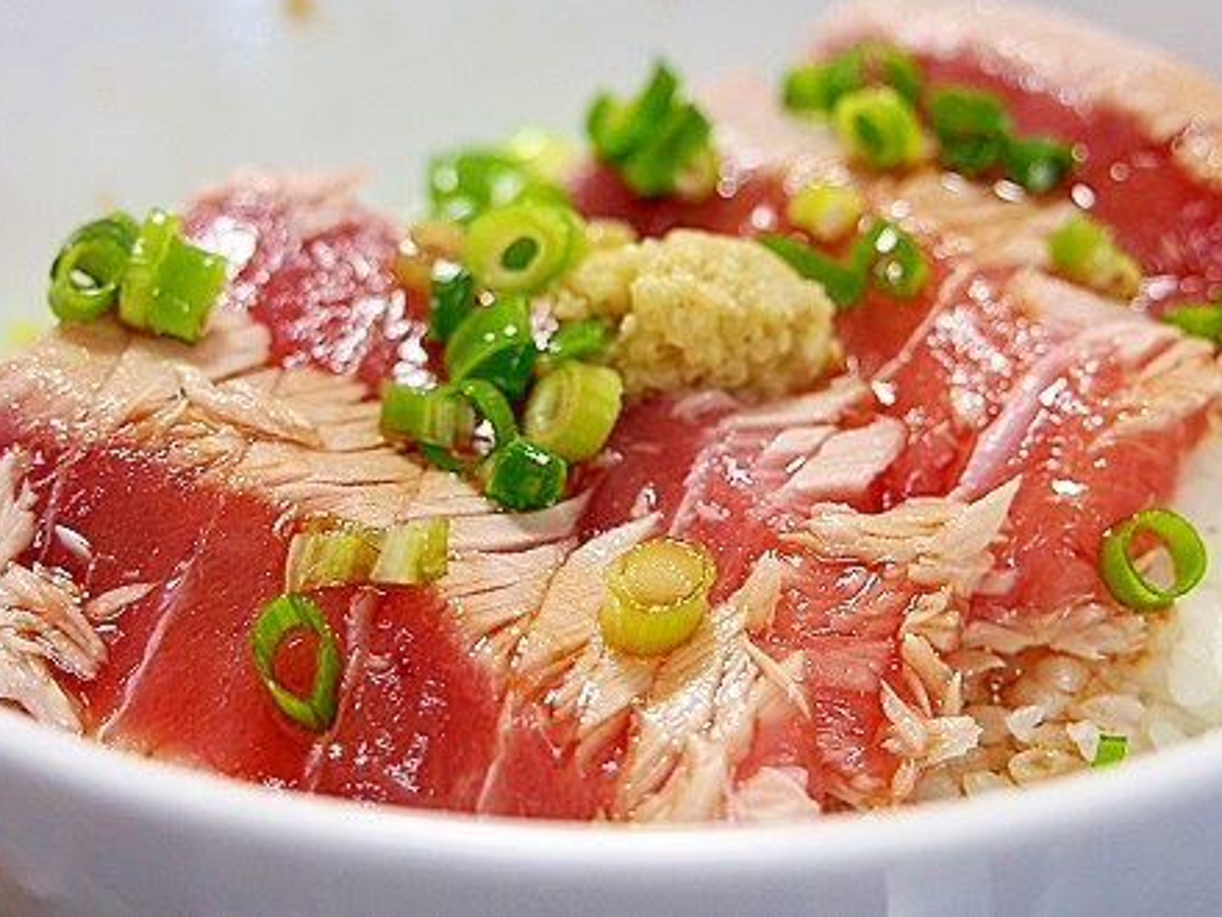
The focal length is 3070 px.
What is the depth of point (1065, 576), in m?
0.246
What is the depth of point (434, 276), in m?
0.268
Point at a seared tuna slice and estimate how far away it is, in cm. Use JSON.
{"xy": [1206, 207], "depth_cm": 29.2}
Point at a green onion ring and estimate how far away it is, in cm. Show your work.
Position in the image: (326, 659)
Edge pixels: (276, 596), (320, 729)
Span in the image = √((320 − 276)² + (729 − 596)²) = 140 px
True span ≈ 1.0 cm
Depth = focal length × true span / span in the image = 3070 × 1.0 / 140 = 21.9 cm
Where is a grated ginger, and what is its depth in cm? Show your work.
Position in the image: (704, 315)
Edge pixels: (559, 284), (837, 343)
Span in the image = √((837 − 559)² + (343 − 284)²) = 284 px
True span ≈ 2.4 cm
Depth = focal length × true span / span in the image = 3070 × 2.4 / 284 = 25.9 cm
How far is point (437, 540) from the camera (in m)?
0.234
